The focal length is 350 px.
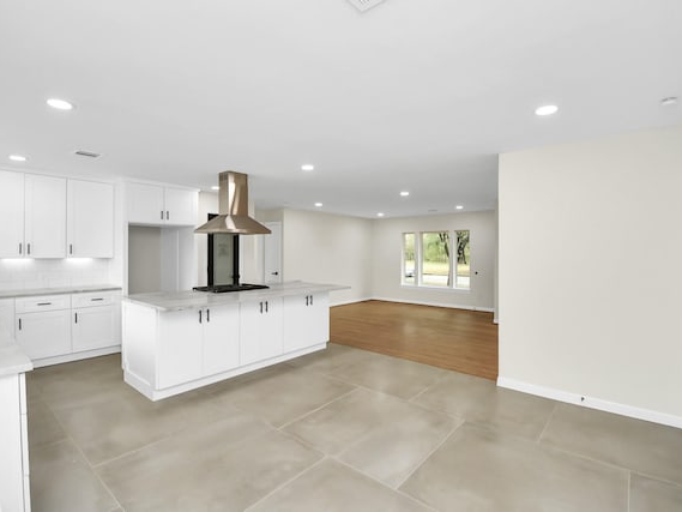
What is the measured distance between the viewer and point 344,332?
6098mm

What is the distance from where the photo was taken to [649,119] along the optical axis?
2.57 meters

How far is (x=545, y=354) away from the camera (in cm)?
325

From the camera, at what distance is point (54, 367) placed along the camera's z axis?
431cm

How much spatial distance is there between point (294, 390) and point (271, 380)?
38 cm

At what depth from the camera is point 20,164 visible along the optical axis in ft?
13.6

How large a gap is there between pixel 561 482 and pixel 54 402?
13.5ft

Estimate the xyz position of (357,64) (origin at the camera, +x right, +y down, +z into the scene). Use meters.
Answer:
(0.09, -1.03, 1.89)

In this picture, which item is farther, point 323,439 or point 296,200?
point 296,200

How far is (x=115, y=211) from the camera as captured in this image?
4966 mm

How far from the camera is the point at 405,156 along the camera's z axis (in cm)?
374

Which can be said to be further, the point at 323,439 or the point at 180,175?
the point at 180,175

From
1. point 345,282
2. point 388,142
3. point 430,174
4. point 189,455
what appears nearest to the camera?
point 189,455

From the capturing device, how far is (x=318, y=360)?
450 cm

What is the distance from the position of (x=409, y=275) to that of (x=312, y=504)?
26.9 ft

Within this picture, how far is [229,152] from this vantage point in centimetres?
362

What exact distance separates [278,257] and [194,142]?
4.94 m

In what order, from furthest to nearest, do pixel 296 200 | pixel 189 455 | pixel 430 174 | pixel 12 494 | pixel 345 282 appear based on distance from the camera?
pixel 345 282 > pixel 296 200 > pixel 430 174 > pixel 189 455 > pixel 12 494

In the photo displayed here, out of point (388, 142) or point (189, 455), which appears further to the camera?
point (388, 142)

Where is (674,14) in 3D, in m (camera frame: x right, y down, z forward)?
(1.41, -1.02, 1.45)

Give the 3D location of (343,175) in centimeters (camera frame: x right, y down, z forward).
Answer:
(4, -106, 468)

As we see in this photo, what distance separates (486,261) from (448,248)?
3.48 feet

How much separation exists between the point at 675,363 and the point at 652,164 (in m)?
1.58
